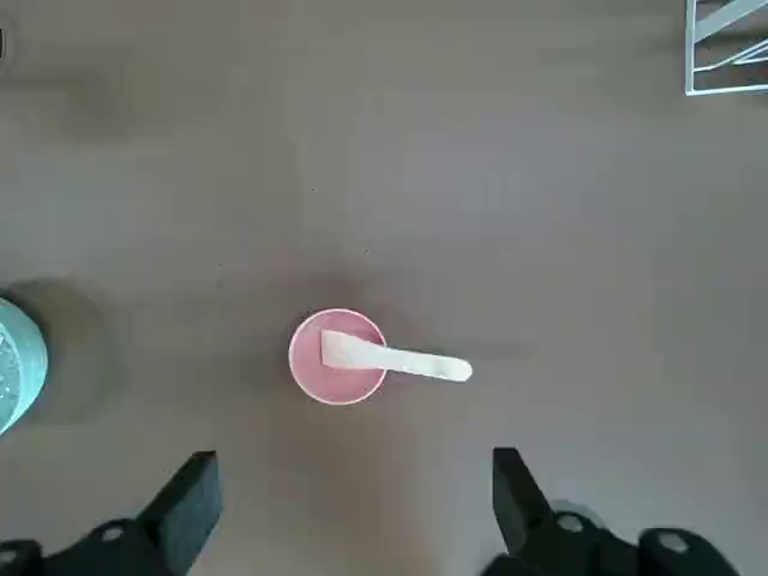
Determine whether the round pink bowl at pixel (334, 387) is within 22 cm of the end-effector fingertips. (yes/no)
No
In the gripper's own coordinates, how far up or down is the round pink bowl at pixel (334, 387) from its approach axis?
Down: 11.7 cm
